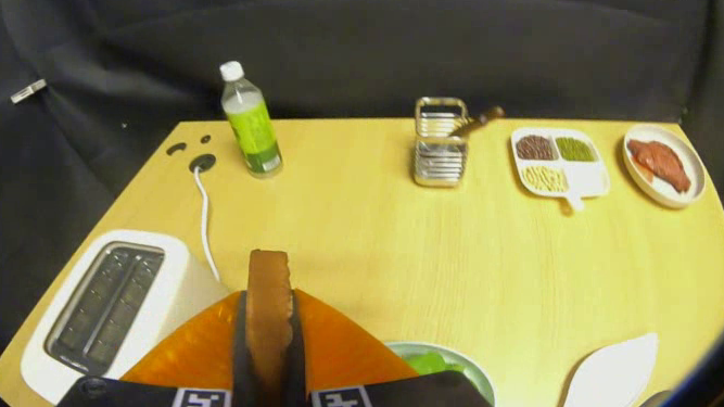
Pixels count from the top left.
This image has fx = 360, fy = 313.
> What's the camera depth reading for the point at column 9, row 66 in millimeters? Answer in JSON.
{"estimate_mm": 421}
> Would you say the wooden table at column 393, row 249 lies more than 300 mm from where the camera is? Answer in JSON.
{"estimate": true}
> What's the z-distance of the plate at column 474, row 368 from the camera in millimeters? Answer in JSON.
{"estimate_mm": 299}
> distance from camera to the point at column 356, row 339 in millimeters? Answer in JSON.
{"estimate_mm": 111}
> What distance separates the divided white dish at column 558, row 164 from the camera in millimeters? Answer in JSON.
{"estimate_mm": 498}
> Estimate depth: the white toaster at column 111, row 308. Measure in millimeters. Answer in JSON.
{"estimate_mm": 216}
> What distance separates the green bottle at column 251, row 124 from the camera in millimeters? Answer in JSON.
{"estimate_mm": 480}
